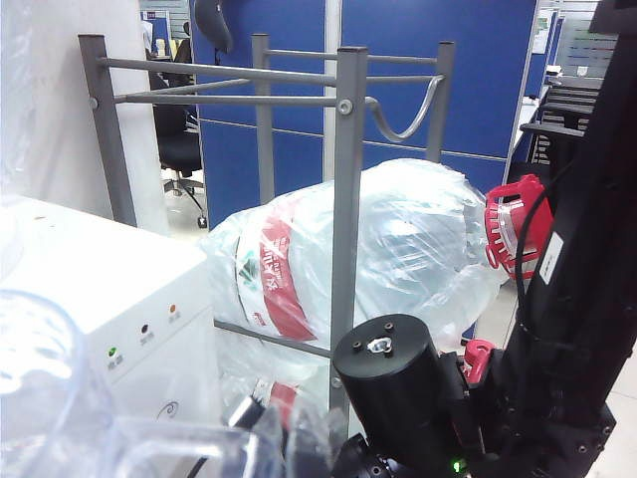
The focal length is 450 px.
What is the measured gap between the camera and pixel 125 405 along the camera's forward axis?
10.80 inches

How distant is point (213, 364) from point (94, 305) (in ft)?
0.40

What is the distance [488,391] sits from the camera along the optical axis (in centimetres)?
27.3

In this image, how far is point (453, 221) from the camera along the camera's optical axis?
49.9cm

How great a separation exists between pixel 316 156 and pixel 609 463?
4.337 feet

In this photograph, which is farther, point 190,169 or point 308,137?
point 190,169

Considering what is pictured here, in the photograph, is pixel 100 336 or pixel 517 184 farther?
pixel 517 184

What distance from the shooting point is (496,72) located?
4.499ft

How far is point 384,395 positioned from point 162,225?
52.3cm

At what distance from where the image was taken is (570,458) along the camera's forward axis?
0.771 feet

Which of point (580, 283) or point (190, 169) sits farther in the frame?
point (190, 169)

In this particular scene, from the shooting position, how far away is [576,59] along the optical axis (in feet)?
10.16

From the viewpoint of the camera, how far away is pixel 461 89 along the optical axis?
143.0 cm

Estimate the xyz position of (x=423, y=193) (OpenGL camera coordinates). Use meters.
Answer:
(0.110, 0.053, -0.516)

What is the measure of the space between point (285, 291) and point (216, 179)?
1.50m

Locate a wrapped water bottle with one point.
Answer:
(398, 239)

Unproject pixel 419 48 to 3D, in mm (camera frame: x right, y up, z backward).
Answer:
(295, 614, -1450)

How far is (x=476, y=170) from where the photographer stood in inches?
58.90
